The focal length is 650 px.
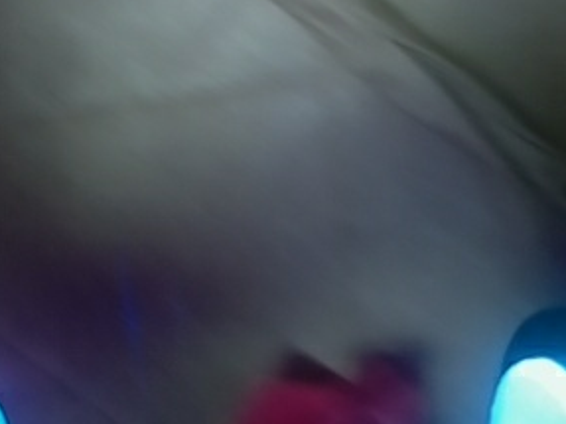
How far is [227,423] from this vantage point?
0.393ft

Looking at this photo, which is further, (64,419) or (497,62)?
(64,419)

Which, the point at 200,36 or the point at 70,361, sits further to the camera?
the point at 70,361

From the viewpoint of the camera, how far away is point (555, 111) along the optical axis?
9.7cm

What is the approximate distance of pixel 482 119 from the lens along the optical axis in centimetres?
9.7

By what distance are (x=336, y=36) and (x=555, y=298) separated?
52 millimetres

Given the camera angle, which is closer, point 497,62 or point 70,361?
point 497,62

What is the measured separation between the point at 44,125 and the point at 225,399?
5.8 cm

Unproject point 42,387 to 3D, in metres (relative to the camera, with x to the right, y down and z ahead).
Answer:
(-0.046, 0.034, 0.123)

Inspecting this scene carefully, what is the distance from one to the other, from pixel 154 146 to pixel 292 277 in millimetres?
31

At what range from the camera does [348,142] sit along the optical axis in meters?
0.101

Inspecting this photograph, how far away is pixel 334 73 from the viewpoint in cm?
9.7

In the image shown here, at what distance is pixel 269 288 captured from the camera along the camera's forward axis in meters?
0.111

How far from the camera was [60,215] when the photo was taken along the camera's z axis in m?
0.112

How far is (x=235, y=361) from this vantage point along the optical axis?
116 mm

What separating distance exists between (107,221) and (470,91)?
63 mm

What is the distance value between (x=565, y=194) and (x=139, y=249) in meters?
0.068

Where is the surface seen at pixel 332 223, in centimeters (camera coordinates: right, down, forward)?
(0.8, 0.2, 10.5)

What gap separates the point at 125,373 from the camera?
0.393 feet

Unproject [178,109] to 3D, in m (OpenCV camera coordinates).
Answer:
(-0.016, -0.016, 0.102)

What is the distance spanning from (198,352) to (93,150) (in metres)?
0.040
